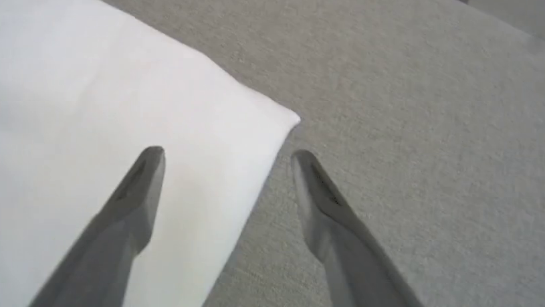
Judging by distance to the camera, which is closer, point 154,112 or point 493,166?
point 154,112

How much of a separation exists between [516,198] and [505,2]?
827 millimetres

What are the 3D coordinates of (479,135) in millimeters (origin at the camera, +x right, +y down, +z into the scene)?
(137, -13, 243)

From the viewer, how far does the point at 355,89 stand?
0.231m

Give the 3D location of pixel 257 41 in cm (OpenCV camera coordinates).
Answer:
(-1.0, -7.8, 22.4)

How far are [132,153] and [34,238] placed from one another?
6.2 centimetres

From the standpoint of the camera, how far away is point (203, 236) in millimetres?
170

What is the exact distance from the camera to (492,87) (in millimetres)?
264

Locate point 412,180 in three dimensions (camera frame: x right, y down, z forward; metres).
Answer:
(0.084, 0.016, 0.217)

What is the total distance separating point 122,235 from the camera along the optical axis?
2.84 inches

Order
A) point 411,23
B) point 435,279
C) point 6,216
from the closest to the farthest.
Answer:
point 6,216, point 435,279, point 411,23

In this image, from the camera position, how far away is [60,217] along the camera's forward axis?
5.94 inches

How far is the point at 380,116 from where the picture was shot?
22.8 cm

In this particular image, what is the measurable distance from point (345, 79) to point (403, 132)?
0.166ft

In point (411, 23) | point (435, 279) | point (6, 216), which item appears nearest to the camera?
point (6, 216)

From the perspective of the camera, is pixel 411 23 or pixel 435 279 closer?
pixel 435 279

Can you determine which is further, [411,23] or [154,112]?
[411,23]

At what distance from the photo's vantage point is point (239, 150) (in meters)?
0.183

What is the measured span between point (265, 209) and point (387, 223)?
0.071m

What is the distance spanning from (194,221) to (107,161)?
0.184ft

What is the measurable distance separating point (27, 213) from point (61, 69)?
0.082 metres

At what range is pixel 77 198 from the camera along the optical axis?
155mm

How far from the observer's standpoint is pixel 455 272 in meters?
0.204
